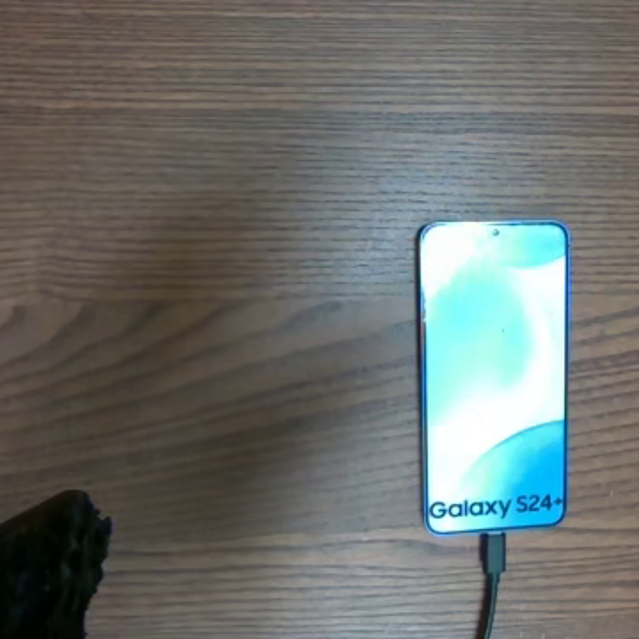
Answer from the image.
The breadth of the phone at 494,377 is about 7.5 centimeters.
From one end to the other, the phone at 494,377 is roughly 15.7 centimeters.
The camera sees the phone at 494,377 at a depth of 29.0 centimeters.
